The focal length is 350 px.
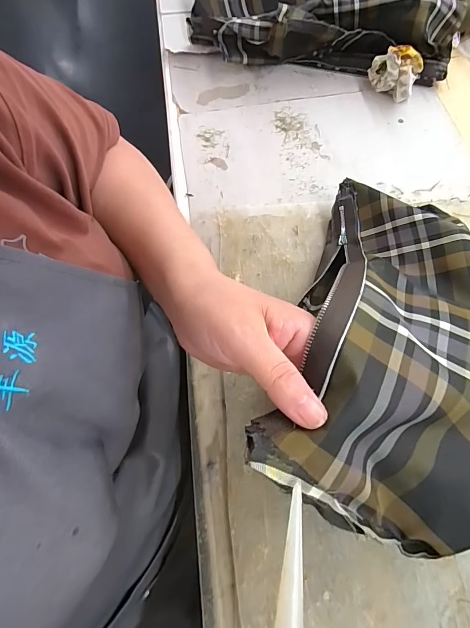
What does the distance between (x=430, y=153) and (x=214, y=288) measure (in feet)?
1.195

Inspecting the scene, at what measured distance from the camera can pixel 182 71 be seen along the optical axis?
0.467 meters

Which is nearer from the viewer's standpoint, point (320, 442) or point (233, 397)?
point (320, 442)

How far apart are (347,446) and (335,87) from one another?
47.8 centimetres

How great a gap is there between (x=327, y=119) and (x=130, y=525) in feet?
1.574

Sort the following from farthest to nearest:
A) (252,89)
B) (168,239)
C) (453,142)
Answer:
(252,89) > (453,142) > (168,239)

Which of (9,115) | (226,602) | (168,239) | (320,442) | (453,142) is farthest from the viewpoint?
(453,142)

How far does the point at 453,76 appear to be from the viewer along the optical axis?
42.0 centimetres

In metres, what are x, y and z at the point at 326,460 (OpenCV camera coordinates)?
(0.046, 0.068, 0.175)

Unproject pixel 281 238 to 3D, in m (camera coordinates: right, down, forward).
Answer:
(0.053, -0.086, 0.368)

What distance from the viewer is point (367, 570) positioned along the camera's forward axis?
0.283m

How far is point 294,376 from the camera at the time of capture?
0.178m

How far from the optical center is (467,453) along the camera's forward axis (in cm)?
20.0

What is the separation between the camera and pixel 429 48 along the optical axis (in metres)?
0.407

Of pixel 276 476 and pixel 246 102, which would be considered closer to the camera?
pixel 276 476

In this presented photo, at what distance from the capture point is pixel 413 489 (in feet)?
0.643

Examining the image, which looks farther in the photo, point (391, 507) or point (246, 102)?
point (246, 102)

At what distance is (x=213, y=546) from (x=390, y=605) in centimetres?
13.6

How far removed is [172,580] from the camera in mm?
427

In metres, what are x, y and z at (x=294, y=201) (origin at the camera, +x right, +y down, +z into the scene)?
(0.072, -0.135, 0.386)

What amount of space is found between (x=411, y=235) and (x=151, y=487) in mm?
302

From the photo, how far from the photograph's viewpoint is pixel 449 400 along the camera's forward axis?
18.6cm

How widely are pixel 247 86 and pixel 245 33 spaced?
63 millimetres
